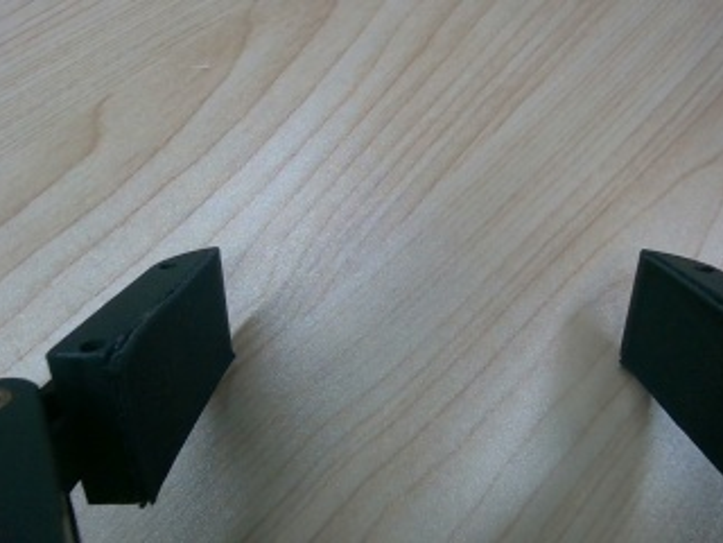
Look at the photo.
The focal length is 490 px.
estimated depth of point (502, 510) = 0.089 metres
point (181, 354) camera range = 0.076 metres
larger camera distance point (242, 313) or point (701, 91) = Point (701, 91)
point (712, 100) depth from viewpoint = 0.129 metres
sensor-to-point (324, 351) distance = 0.104 metres
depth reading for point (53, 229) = 0.119 metres
